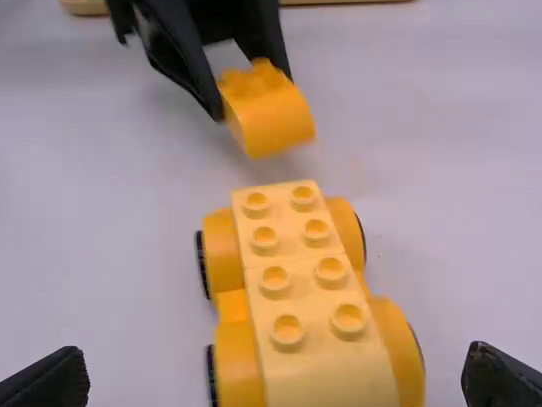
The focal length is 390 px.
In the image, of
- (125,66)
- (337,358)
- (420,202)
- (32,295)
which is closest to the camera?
(337,358)

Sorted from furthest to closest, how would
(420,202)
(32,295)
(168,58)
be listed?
(168,58) > (420,202) > (32,295)

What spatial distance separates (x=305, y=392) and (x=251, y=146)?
10.5 centimetres

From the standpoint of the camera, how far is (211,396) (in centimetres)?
10.4

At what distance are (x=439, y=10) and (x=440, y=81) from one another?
15.9 centimetres

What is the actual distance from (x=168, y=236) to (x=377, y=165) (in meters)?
0.12

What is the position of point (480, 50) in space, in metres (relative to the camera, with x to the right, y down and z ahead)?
(0.172, -0.125, 0.325)

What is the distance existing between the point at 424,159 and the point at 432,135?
0.03m

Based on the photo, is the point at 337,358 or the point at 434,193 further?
the point at 434,193

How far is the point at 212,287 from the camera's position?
0.430ft

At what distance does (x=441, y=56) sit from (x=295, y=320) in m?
0.29

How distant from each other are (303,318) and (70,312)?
101mm

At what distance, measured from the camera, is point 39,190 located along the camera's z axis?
8.13 inches

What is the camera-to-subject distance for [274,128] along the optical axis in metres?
0.17

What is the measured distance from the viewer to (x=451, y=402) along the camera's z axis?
12.4cm

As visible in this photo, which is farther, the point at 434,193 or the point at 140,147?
the point at 140,147

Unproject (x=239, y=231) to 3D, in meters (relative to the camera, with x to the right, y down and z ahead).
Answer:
(-0.010, 0.009, 0.127)

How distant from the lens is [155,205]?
19.6 cm

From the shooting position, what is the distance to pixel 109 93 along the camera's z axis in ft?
0.93

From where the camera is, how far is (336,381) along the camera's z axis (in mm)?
94

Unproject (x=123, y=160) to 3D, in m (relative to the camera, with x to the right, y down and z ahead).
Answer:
(-0.084, -0.024, 0.223)

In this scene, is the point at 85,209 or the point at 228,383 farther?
the point at 85,209

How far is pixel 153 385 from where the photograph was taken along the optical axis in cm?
13.0
